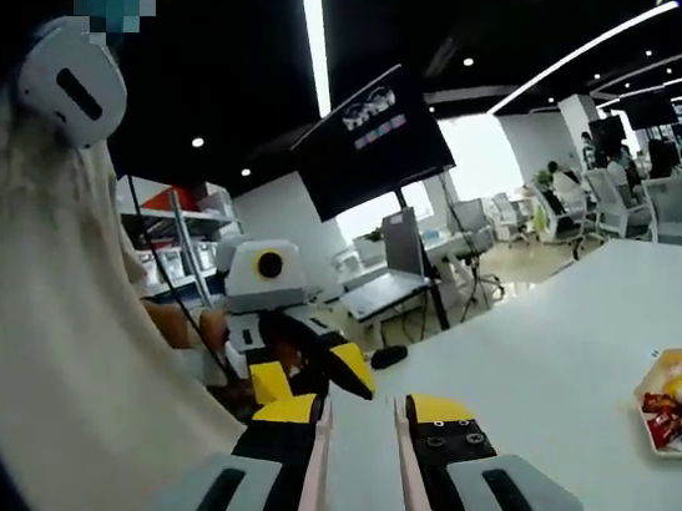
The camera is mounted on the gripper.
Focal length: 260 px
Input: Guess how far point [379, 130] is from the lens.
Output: Its depth is about 73.8 cm.
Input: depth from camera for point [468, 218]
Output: Looks like 270.0 cm.
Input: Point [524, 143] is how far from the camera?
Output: 431.3 cm from the camera.
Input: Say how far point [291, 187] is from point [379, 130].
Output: Estimated: 418.1 cm.
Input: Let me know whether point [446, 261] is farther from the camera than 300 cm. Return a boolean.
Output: false
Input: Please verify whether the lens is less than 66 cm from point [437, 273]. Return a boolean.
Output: false
